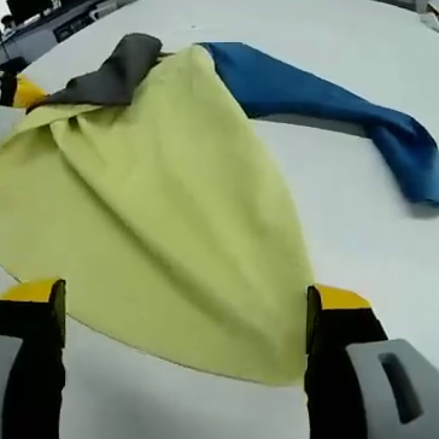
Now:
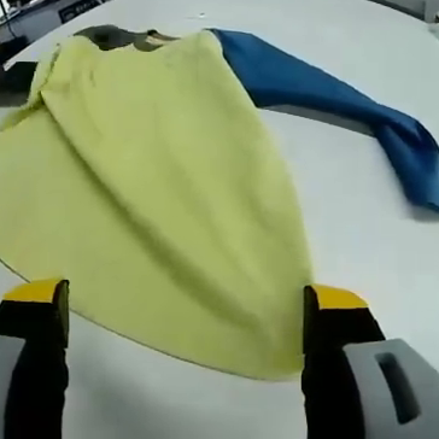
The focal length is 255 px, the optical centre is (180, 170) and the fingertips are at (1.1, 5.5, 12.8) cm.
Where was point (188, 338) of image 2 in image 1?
[193, 346]
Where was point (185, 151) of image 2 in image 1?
[182, 167]
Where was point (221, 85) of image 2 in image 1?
[214, 99]
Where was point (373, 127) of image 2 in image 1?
[367, 128]
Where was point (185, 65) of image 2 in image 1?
[179, 82]
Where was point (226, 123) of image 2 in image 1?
[221, 138]
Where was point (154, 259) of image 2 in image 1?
[158, 273]
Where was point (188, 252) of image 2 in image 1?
[191, 266]
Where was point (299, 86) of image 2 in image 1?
[292, 94]
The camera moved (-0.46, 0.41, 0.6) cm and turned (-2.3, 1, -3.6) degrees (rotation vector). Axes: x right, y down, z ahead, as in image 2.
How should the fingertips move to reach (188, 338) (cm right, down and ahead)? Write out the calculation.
In image 1: (193, 346)
Lens distortion: too large to triangulate
Depth ≈ 10.6 cm
Right of the camera ≈ 0.4 cm
Down from the camera ≈ 8.3 cm
Offset = (right, down, depth) - fingertips = (0.4, 8.3, 10.6) - (1.1, 5.5, 12.8) = (-0.7, 2.8, -2.2) cm
Between the fingers? no
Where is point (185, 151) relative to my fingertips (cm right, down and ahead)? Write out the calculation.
In image 1: (182, 167)
Lens distortion: small
Without the rotation = (182, 167) rotated by (2.3, -1, 3.6) degrees = (178, 157)
Shift in x = 178 - 185 = -7 px, too small to triangulate
Depth ≈ 18.4 cm
Right of the camera = (x - centre x) × depth / focal length = (185 - 180) × 18.4 / 255 = 0.4 cm
Down from the camera = (y - centre y) × depth / focal length = (151 - 170) × 18.4 / 255 = -1.4 cm
Offset = (right, down, depth) - fingertips = (0.4, -1.4, 18.4) - (1.1, 5.5, 12.8) = (-0.7, -6.9, 5.6) cm
Between the fingers? no
